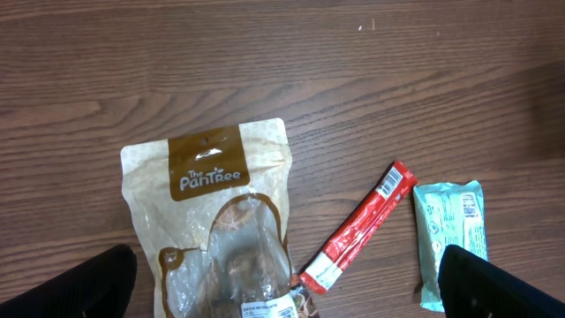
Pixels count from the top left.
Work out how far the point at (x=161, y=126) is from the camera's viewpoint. Estimated at 0.277 metres.
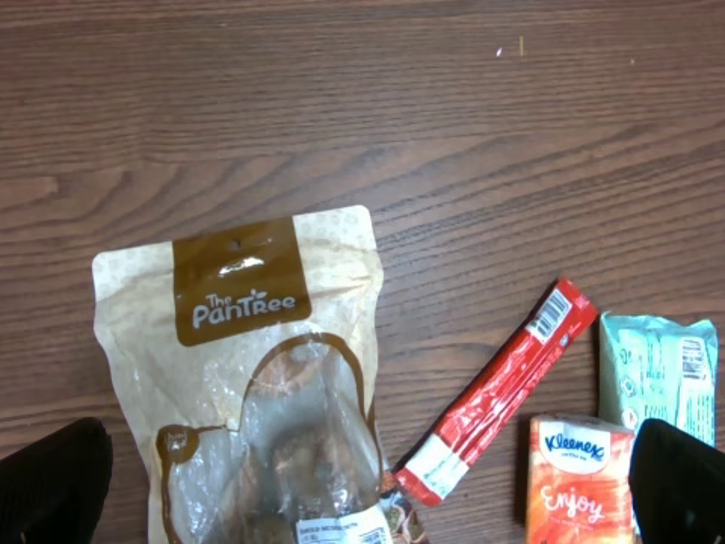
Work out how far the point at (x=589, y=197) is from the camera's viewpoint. Estimated at 0.319 metres.
